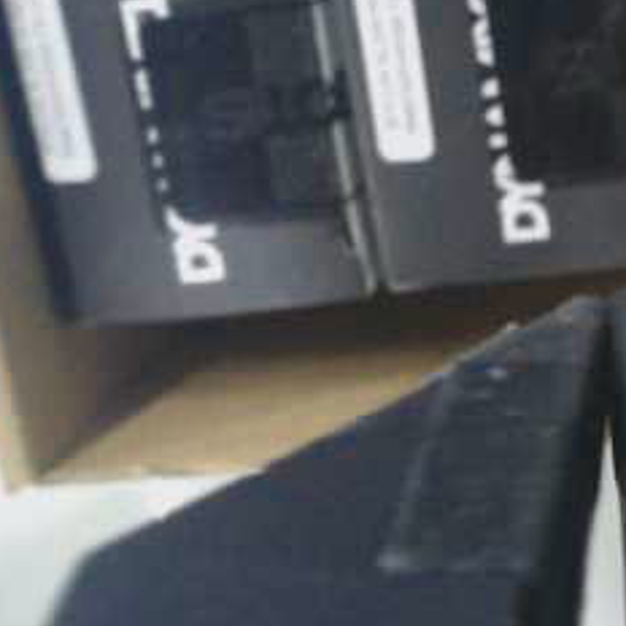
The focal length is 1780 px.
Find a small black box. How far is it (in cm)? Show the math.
Location: (184, 111)
Endpoints: (25, 147), (341, 91)
Size in the image = √((341 - 25)² + (147 - 91)²) = 321 px
Real size ≈ 4.8 cm
Distance = focal length · real size / size in the image = 1780 · 4.8 / 321 = 26.6 cm
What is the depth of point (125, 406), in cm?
28.8
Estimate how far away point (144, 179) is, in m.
0.261
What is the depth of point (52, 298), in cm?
26.8
